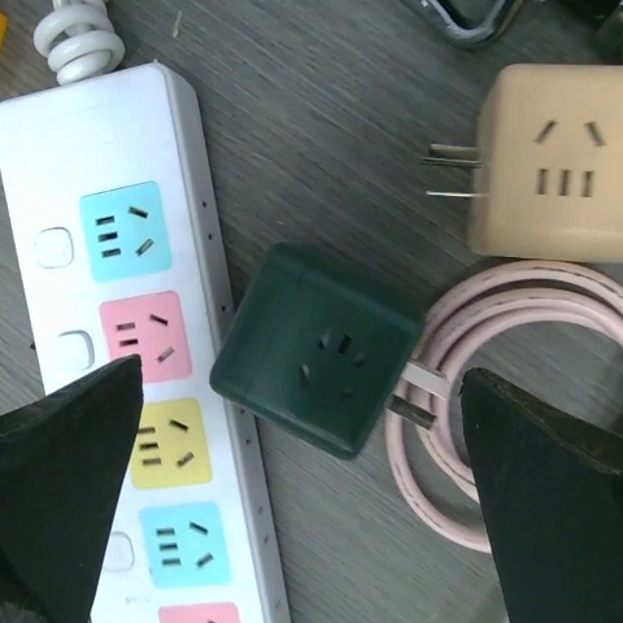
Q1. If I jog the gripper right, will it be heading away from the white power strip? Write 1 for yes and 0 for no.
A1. 1

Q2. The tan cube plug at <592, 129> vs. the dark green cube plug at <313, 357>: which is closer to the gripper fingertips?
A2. The dark green cube plug.

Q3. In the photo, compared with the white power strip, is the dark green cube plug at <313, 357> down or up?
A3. Down.

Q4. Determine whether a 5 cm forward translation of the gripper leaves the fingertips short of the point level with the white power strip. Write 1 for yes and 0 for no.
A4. 1

